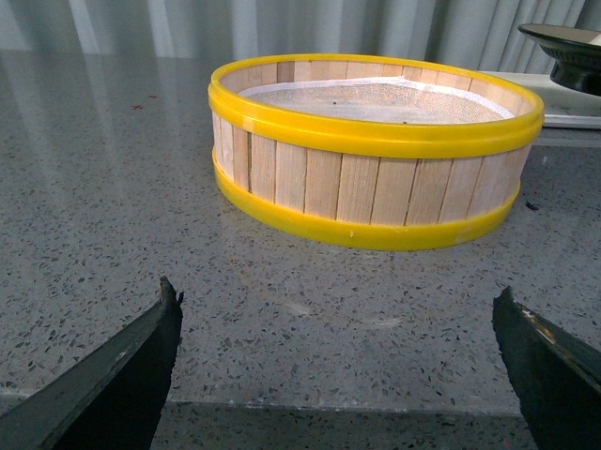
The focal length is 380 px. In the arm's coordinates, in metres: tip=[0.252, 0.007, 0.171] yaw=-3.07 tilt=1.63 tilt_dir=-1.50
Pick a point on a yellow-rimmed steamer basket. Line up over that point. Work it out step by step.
Yellow-rimmed steamer basket: at (363, 183)
Going straight down, the gripper lands at: (323, 419)
Offset right in the picture ≈ 0.021 m
Offset up in the picture ≈ 0.090 m
Picture right, in the arm's axes = (cos(yaw), sin(yaw)) = (cos(-3.07), sin(-3.07)) = (-0.997, -0.072)
Picture up, in the arm's axes = (-sin(yaw), cos(yaw)) = (0.072, -0.997)
Move = offset right · picture right + offset up · picture up = 0.021 · (-0.997, -0.072) + 0.090 · (0.072, -0.997) = (-0.014, -0.091) m
New position = tip + move = (0.252, 0.007) + (-0.014, -0.091) = (0.238, -0.084) m
Length of the move = √((-0.014)² + (-0.091)²) = 0.092 m
Already lined up (within 0.02 m)? 0.092 ≥ 0.02, so no
